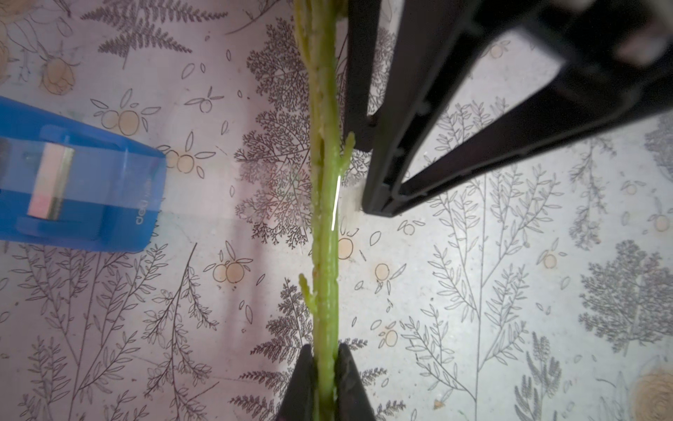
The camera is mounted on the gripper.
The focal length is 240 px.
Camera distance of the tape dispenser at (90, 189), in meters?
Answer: Its depth is about 0.093 m.
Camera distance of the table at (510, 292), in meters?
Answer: Its depth is about 0.128 m.
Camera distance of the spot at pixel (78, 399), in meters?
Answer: Its depth is about 0.116 m.
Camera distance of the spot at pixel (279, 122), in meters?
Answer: Its depth is about 0.125 m.
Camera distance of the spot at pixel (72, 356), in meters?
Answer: Its depth is about 0.117 m.
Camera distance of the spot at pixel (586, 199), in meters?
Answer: Its depth is about 0.132 m.
